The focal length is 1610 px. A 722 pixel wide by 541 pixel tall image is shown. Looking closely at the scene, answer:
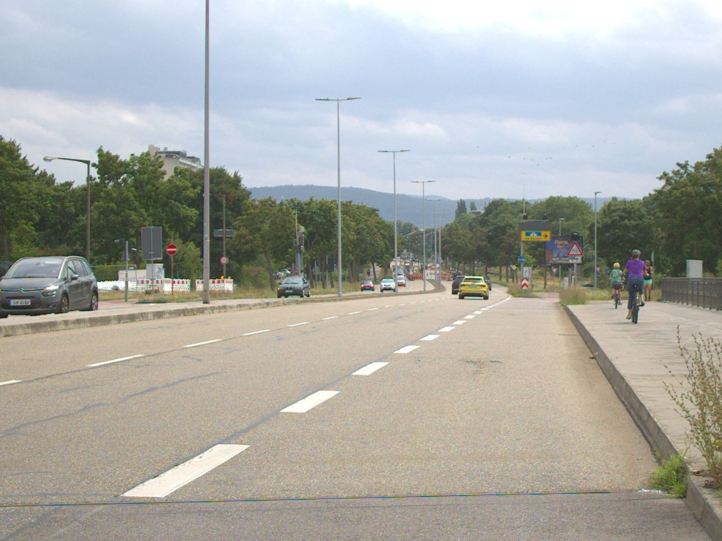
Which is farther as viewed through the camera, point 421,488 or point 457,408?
point 457,408

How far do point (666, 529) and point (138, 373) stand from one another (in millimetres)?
12597

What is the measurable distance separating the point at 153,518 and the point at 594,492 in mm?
3184

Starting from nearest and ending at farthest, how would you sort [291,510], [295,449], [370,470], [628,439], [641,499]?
[291,510] < [641,499] < [370,470] < [295,449] < [628,439]

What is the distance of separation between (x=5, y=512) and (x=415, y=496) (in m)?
2.66

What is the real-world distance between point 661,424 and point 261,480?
4.60 meters

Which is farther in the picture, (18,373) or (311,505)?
(18,373)

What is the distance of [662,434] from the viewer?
13.9 meters

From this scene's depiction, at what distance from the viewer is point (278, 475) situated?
37.5ft

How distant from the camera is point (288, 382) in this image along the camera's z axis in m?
20.0

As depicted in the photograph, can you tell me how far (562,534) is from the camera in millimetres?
9143

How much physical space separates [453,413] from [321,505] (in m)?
6.73

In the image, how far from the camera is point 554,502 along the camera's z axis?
10.4 metres

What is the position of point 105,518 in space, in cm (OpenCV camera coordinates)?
(-146, 141, 925)

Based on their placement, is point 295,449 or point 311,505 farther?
point 295,449

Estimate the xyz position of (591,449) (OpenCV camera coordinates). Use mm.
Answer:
(1919, 1484, 13401)

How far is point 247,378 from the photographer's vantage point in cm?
2064

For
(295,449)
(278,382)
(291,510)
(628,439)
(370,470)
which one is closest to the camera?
(291,510)

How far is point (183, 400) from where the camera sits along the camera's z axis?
17.1m

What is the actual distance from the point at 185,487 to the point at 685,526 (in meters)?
3.25

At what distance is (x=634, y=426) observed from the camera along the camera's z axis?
1536 centimetres

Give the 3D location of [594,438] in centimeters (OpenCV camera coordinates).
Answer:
(206, 148, 1422)

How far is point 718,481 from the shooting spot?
10185 millimetres
